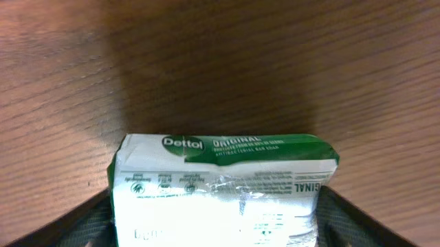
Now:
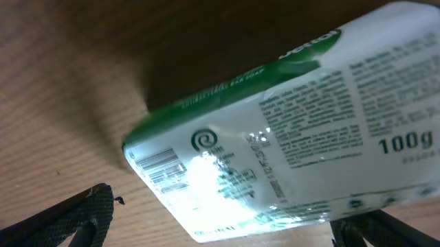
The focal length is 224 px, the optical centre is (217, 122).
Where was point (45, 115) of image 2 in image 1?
[97, 127]
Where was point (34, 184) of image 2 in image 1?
[55, 195]
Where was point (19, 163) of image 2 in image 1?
[49, 172]
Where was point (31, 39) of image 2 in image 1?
[111, 62]
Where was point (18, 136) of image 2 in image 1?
[60, 144]
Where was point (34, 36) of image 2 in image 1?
[116, 59]
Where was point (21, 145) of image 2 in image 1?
[59, 154]
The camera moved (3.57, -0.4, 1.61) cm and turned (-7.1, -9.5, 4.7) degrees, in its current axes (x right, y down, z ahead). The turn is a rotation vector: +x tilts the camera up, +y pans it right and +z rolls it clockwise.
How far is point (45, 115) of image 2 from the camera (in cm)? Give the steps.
Match in image 1: (97, 127)
Lens distortion: small
With the camera's turn undone = (97, 127) rotated by (7.1, 9.5, -4.7) degrees = (141, 107)
Shift in x = 141 - 45 = 96 px
Pixels from centre = 141 - 217 = -76 px
Depth = (focal length * move right - pixels from centre * move ahead) / shift = (224 * 3.57 - (-76) * 1.61) / 96 = (799.68 - (-122.36)) / 96 = 922.04 / 96 = 9.6 cm
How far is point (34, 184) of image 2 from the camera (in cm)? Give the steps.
Match in image 1: (55, 195)
Lens distortion: small
With the camera's turn undone = (55, 195) rotated by (7.1, 9.5, -4.7) degrees = (114, 170)
Shift in x = 114 - 34 = 80 px
Pixels from centre = 114 - 217 = -103 px
Depth = (focal length * move right - pixels from centre * move ahead) / shift = (224 * 3.57 - (-103) * 1.61) / 80 = (799.68 - (-165.83)) / 80 = 965.51 / 80 = 12.1 cm
